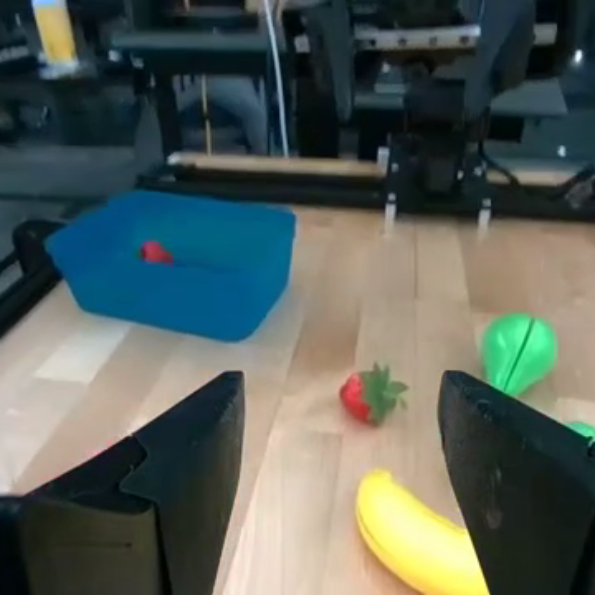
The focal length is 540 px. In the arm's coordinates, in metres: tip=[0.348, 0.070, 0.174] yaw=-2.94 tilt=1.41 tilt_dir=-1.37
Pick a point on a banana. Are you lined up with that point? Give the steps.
Banana: at (418, 544)
Spot straight below the gripper: below the picture
Gap right in the picture: about 0.045 m
Gap up in the picture: about 0.077 m
Picture right, in the arm's axes = (cos(yaw), sin(yaw)) = (cos(-2.94), sin(-2.94)) = (-0.980, -0.200)
Picture up, in the arm's axes = (-sin(yaw), cos(yaw)) = (0.200, -0.980)
Move = gap right * picture right + gap up * picture up = 0.045 * (-0.980, -0.200) + 0.077 * (0.200, -0.980) = (-0.029, -0.084) m
Goal = tip + move = (0.348, 0.070) + (-0.029, -0.084) = (0.319, -0.014) m
Length of the move = sqrt((-0.029)^2 + (-0.084)^2) = 0.089 m
Lined up (within 0.02 m)? 0.089 >= 0.02, so no
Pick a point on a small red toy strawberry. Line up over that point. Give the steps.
Small red toy strawberry: at (371, 394)
Spot straight below the gripper: below the picture
Gap right in the picture: about 0.035 m
Gap up in the picture: about 0.184 m
Picture right, in the arm's axes = (cos(yaw), sin(yaw)) = (cos(-2.94), sin(-2.94)) = (-0.980, -0.200)
Picture up, in the arm's axes = (-sin(yaw), cos(yaw)) = (0.200, -0.980)
Move = gap right * picture right + gap up * picture up = 0.035 * (-0.980, -0.200) + 0.184 * (0.200, -0.980) = (0.002, -0.187) m
Goal = tip + move = (0.348, 0.070) + (0.002, -0.187) = (0.350, -0.117) m
Length of the move = sqrt(0.002^2 + (-0.187)^2) = 0.187 m
Lined up before the move (within 0.02 m)? 0.187 >= 0.02, so no
